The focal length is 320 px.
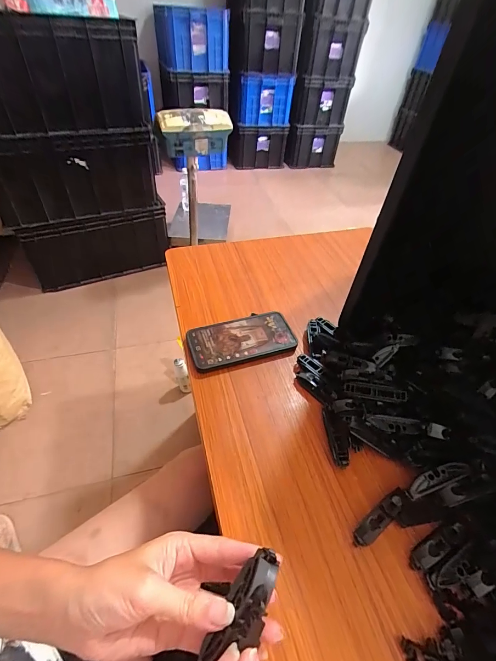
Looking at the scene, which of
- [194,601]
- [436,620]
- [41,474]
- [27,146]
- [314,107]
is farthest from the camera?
[314,107]

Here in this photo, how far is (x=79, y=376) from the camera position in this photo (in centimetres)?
120.3

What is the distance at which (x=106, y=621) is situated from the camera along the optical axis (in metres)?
0.195

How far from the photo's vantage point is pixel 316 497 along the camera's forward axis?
0.355m

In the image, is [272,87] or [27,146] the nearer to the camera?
[27,146]

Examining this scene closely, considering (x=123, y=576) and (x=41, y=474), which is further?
(x=41, y=474)

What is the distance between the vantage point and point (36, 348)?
124.3cm

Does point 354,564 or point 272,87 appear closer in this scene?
point 354,564

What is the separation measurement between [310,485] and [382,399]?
13.7 cm

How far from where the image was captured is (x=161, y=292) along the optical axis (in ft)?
5.163

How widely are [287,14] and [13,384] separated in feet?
6.939

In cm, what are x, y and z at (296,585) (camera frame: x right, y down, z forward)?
(4.4, 23.6, 29.8)

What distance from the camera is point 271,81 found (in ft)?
6.501

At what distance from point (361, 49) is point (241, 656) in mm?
2774

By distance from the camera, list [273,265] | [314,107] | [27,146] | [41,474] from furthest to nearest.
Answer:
1. [314,107]
2. [27,146]
3. [41,474]
4. [273,265]

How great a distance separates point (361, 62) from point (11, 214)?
90.82 inches

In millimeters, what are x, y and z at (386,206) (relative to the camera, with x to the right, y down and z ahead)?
(156, -140, 362)

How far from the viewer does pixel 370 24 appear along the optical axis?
6.186 feet

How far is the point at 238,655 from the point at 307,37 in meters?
2.425

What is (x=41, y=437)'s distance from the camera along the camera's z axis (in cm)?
104.5

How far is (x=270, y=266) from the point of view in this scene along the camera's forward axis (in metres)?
0.631

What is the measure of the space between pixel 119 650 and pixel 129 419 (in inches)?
37.98

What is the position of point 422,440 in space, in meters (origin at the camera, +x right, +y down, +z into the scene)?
(0.200, 0.127, 0.371)
